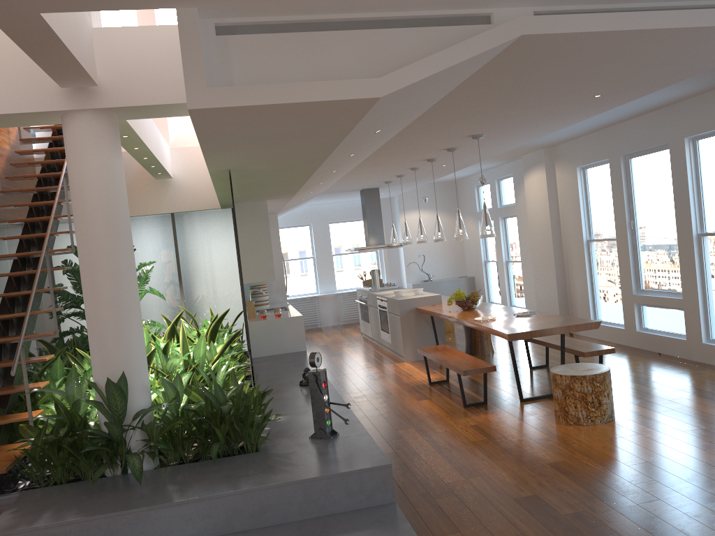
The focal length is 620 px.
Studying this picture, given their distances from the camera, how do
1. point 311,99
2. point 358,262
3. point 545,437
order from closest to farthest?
1. point 311,99
2. point 545,437
3. point 358,262

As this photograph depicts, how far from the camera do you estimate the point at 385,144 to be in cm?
592

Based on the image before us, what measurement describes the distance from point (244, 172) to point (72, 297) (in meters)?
3.03

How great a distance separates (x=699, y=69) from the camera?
4.17m

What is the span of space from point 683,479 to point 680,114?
4141mm

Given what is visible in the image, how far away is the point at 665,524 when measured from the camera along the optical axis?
318cm

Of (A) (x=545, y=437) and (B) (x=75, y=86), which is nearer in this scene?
(B) (x=75, y=86)

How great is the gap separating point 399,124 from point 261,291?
15.4 feet

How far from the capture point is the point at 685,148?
6.35 m

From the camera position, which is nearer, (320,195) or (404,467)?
(404,467)

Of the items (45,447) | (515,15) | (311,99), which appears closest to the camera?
(311,99)

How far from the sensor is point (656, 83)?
446 centimetres

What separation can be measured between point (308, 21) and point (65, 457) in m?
2.82

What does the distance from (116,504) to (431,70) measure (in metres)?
2.74

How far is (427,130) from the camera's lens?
5401mm

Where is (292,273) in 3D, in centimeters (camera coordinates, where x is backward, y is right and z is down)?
(-1283, -135, 11)

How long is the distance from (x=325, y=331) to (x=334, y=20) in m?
9.40

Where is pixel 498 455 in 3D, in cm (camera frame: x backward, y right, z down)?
(-441, 100, 134)

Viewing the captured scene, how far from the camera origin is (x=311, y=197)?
386 inches

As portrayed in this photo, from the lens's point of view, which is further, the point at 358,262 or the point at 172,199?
the point at 358,262

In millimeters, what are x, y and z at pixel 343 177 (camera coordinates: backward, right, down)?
(-8301, -183, -1212)

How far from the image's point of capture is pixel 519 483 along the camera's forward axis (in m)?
3.89

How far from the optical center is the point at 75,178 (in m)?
3.73
